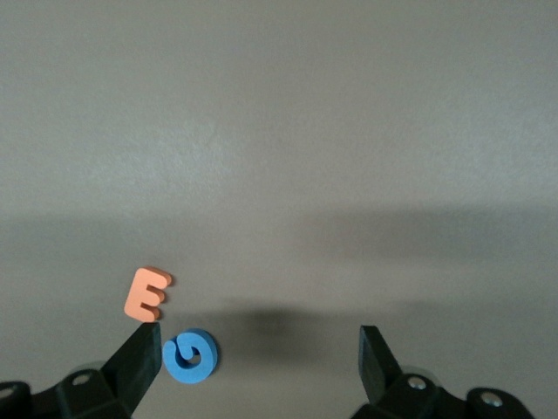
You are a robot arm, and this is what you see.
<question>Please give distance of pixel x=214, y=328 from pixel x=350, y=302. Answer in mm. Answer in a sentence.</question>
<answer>The distance separating pixel x=214, y=328 and pixel x=350, y=302 is roughly 86 mm.</answer>
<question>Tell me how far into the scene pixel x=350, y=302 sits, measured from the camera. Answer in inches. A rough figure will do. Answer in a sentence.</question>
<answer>The distance between the lens and pixel x=350, y=302 is 8 in.</answer>
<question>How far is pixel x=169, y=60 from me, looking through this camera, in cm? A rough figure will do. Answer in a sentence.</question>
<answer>The range from the camera to pixel x=169, y=60 is 20 cm.</answer>
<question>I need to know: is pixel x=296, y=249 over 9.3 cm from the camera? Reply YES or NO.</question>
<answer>YES</answer>
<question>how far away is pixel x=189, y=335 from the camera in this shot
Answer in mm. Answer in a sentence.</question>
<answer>From where the picture was taken, pixel x=189, y=335 is about 204 mm away.</answer>
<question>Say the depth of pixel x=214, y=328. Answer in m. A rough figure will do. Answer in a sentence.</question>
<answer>Relative to the camera, pixel x=214, y=328 sits at a depth of 0.21 m.</answer>
